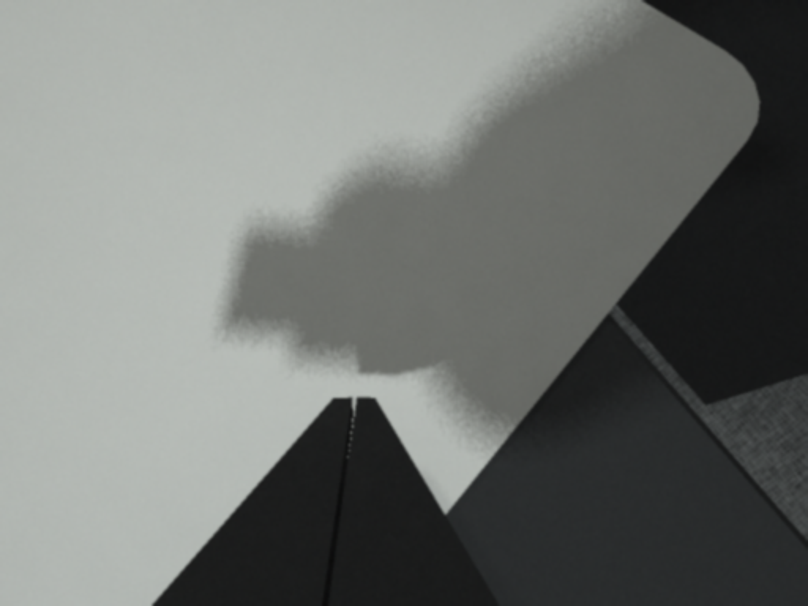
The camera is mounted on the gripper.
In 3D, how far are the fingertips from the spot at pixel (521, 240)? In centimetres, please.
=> 5
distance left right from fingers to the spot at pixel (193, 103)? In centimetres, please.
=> 4 left
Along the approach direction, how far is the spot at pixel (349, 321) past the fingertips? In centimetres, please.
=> 2
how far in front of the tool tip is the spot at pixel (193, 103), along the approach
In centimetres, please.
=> 6
